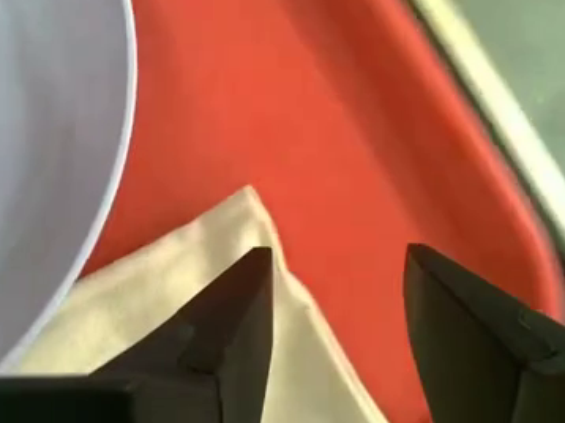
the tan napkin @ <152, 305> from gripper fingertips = 88 millimeters
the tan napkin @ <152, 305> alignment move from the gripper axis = left by 57 millimeters, down by 45 millimeters
